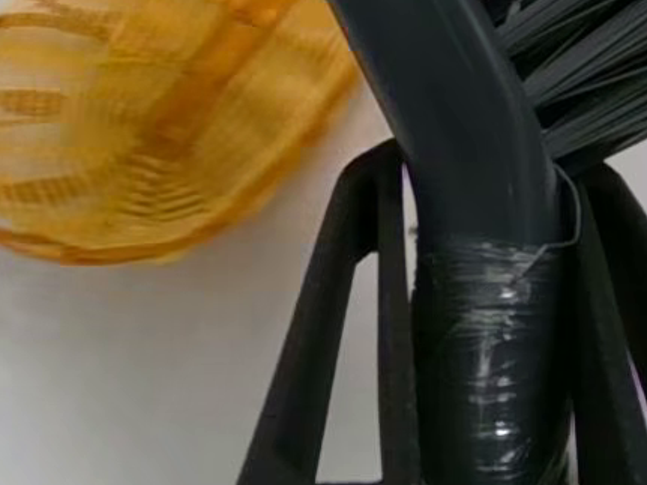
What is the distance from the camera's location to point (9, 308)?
315 mm

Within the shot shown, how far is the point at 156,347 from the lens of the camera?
11.70 inches

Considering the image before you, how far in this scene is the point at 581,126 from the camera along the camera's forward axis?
0.348ft

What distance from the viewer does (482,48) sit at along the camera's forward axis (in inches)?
3.88

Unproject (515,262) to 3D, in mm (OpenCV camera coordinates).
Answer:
(21, 2, 101)

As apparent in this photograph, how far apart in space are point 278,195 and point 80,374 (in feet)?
0.26

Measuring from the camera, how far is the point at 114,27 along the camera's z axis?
1.017 ft

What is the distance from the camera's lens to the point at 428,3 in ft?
0.32

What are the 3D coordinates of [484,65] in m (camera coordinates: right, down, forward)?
(0.017, -0.018, 0.099)

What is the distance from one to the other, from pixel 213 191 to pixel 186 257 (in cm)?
2.8

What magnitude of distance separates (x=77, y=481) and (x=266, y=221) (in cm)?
9.4

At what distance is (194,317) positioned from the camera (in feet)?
0.97

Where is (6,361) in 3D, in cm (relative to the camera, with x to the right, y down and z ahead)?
(-9.7, 3.6, 30.9)

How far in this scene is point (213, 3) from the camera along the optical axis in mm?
313

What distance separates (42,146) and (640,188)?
17.5 centimetres

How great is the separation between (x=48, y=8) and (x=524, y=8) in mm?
230

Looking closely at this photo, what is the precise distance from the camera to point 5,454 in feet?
0.98
